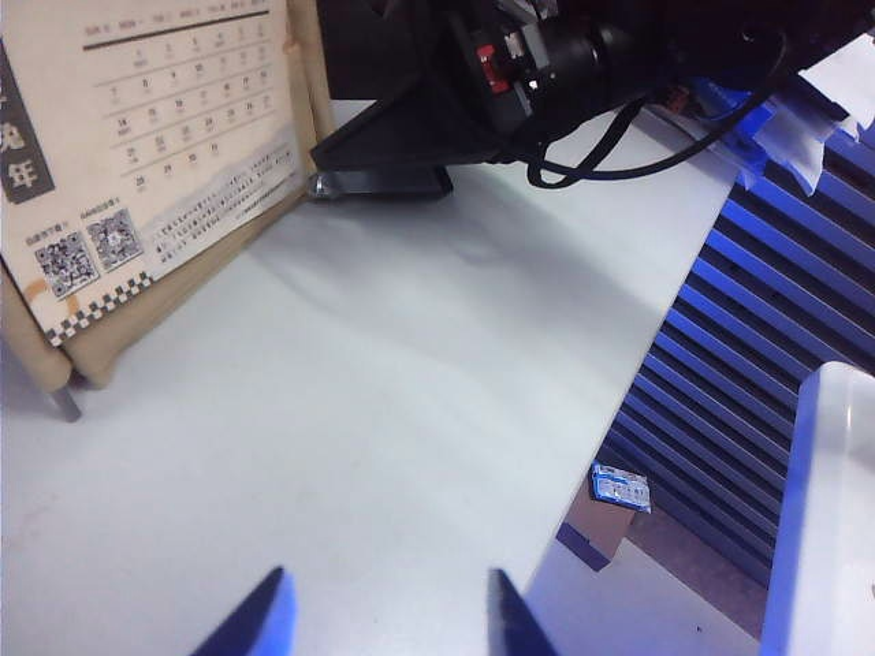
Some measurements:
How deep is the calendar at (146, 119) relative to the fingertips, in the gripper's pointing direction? 0.169 metres
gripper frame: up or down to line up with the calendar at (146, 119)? Up
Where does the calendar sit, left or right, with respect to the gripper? Left
